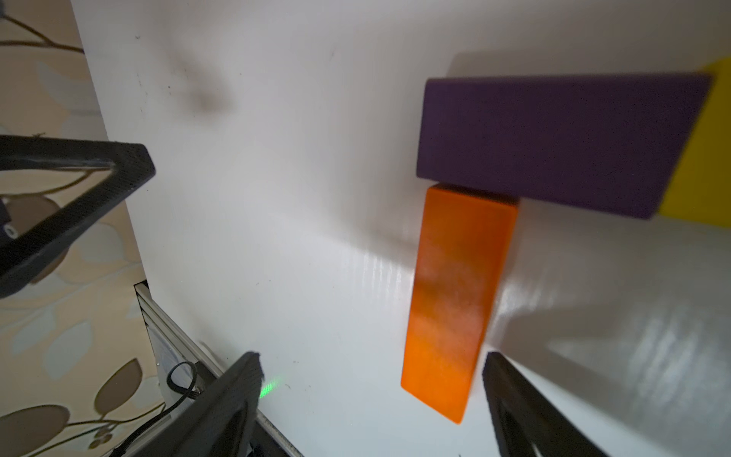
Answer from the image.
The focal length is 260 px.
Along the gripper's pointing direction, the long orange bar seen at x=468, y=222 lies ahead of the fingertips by 0.009 m.
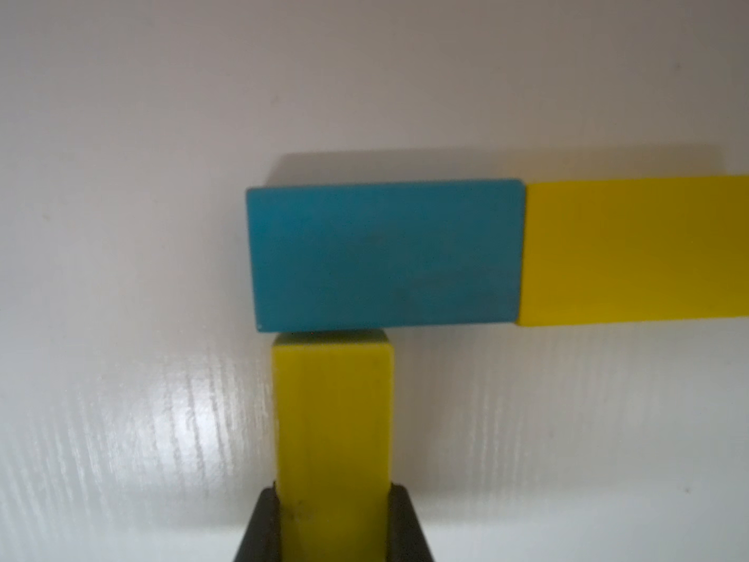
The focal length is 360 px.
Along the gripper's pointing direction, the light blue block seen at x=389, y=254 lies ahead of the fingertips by 0.015 m.
